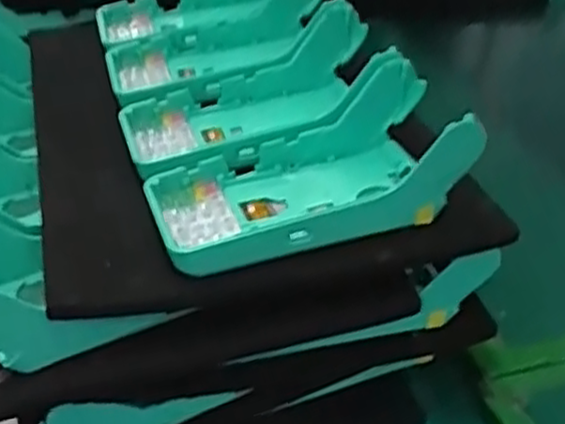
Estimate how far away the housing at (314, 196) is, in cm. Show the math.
Opposite edges: (155, 224), (485, 147)
Actual span ≈ 18.2 cm
Span in the image = sqrt((485 - 155)^2 + (224 - 147)^2) = 339 px
Focal length ≈ 750 px
Distance from the camera = focal length * actual span / span in the image = 750 * 18.2 / 339 = 40.3 cm
